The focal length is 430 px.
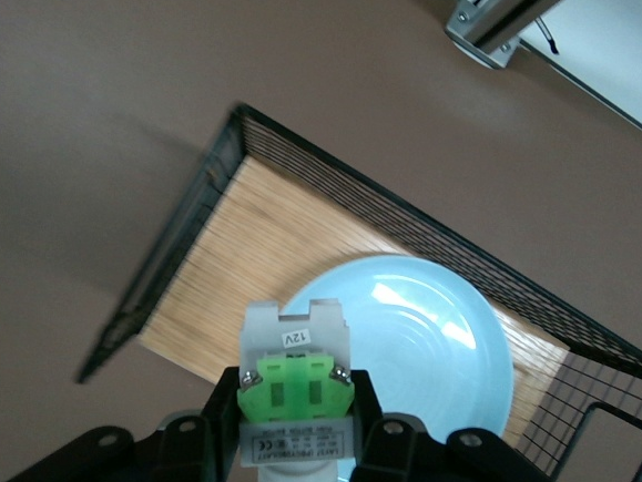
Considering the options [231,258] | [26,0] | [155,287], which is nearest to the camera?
[155,287]

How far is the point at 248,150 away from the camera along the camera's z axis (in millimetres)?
302

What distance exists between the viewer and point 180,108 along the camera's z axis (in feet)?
1.45

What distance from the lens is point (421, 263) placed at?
0.969 ft

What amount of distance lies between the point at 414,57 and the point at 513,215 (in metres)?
0.21

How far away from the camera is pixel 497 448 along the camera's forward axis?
0.11m

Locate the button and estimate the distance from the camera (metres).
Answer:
[295,388], 0.131 metres

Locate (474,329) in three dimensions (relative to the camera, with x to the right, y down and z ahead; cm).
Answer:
(11.2, 6.5, 31.4)

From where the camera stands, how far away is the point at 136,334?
0.29 m

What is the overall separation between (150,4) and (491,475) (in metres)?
0.50

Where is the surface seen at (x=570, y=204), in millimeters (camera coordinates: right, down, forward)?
(294, -43, 501)

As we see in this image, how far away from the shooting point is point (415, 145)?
1.557ft

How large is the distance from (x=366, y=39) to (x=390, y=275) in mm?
292

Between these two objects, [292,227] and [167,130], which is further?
[167,130]

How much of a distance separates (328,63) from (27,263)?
1.216ft

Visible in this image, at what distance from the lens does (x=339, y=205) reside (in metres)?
0.31

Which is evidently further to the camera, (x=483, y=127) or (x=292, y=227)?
(x=483, y=127)

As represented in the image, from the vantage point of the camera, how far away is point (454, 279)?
0.30 meters
